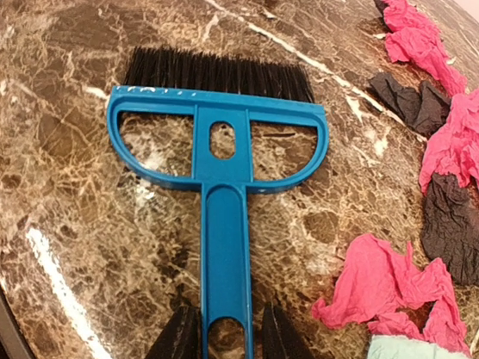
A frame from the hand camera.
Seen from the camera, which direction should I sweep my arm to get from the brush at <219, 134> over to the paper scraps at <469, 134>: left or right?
Right.
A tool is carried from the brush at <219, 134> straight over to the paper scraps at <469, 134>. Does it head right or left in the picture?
Right.
